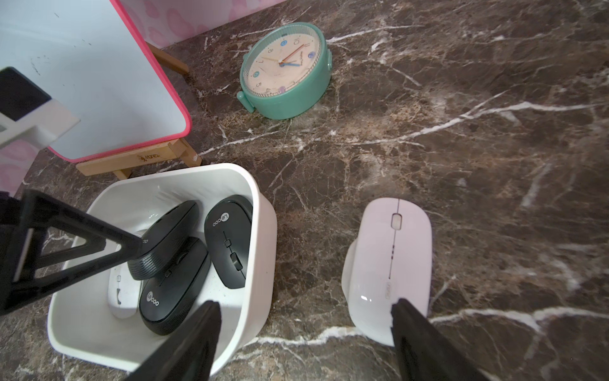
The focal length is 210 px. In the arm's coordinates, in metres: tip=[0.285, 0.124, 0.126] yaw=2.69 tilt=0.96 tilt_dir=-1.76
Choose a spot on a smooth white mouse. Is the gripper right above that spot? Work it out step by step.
Smooth white mouse: pixel (388, 261)
Spot straight below the gripper: (346, 307)
Offset right in the picture ≈ 0.040 m
Offset up in the picture ≈ 0.032 m
Picture right, in the arm's axes = (cos(yaw), sin(yaw)) = (cos(2.69), sin(2.69)) = (-0.900, 0.436)
Picture up, in the arm's axes = (-sin(yaw), cos(yaw)) = (-0.436, -0.900)
Move = offset right * picture right + offset up * picture up = 0.040 * (-0.900, 0.436) + 0.032 * (-0.436, -0.900) = (-0.050, -0.011) m
New position = tip + move = (0.285, 0.124) + (-0.050, -0.011) = (0.235, 0.113) m
Length of the move = sqrt((-0.050)^2 + (-0.011)^2) = 0.051 m
Lined up (within 0.02 m)? 0.051 >= 0.02, so no
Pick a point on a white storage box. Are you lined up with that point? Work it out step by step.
White storage box: pixel (98, 337)
Spot straight below the gripper: (346, 307)
Offset right in the picture ≈ -0.262 m
Offset up in the picture ≈ -0.032 m
Picture right, in the arm's axes = (cos(yaw), sin(yaw)) = (cos(2.69), sin(2.69)) = (-0.900, 0.436)
Picture up, in the arm's axes = (-sin(yaw), cos(yaw)) = (-0.436, -0.900)
Move = offset right * picture right + offset up * picture up = -0.262 * (-0.900, 0.436) + (-0.032) * (-0.436, -0.900) = (0.250, -0.085) m
New position = tip + move = (0.285, 0.124) + (0.250, -0.085) = (0.535, 0.039) m
Length of the move = sqrt(0.250^2 + (-0.085)^2) = 0.264 m
Lined up (within 0.02 m)? 0.264 >= 0.02, so no
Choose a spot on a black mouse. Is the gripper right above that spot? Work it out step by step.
Black mouse: pixel (229, 216)
Spot straight below the gripper: (346, 307)
Offset right in the picture ≈ -0.112 m
Offset up in the picture ≈ 0.080 m
Picture right, in the arm's axes = (cos(yaw), sin(yaw)) = (cos(2.69), sin(2.69)) = (-0.900, 0.436)
Picture up, in the arm's axes = (-sin(yaw), cos(yaw)) = (-0.436, -0.900)
Move = offset right * picture right + offset up * picture up = -0.112 * (-0.900, 0.436) + 0.080 * (-0.436, -0.900) = (0.066, -0.121) m
New position = tip + move = (0.285, 0.124) + (0.066, -0.121) = (0.351, 0.003) m
Length of the move = sqrt(0.066^2 + (-0.121)^2) = 0.138 m
Lined up (within 0.02 m)? 0.138 >= 0.02, so no
